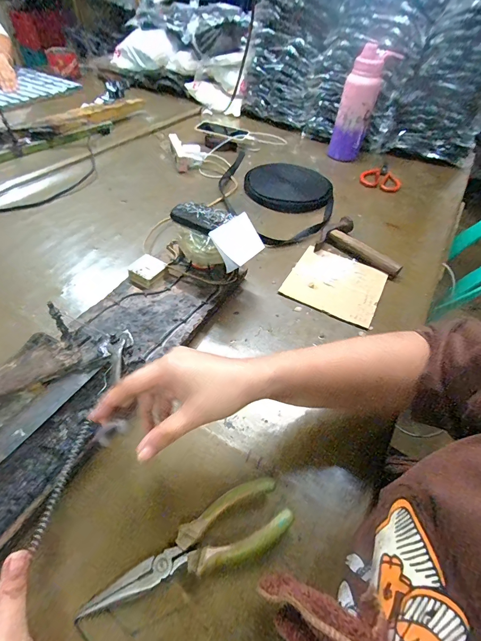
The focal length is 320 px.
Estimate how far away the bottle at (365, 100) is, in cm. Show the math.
Edges: (382, 49), (332, 158)
Real size across the line of sight ≈ 31.5 cm
Apparent size = sqrt((382 - 332)^2 + (158 - 49)^2) = 120 px
Distance from the camera = focal length * real size / apparent size = 320 * 31.5 / 120 = 84.0 cm
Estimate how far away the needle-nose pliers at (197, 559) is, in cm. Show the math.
Edges: (100, 613), (287, 508)
Real size across the line of sight ≈ 20.1 cm
Apparent size = sqrt((287 - 100)^2 + (613 - 508)^2) = 214 px
Distance from the camera = focal length * real size / apparent size = 320 * 20.1 / 214 = 30.1 cm
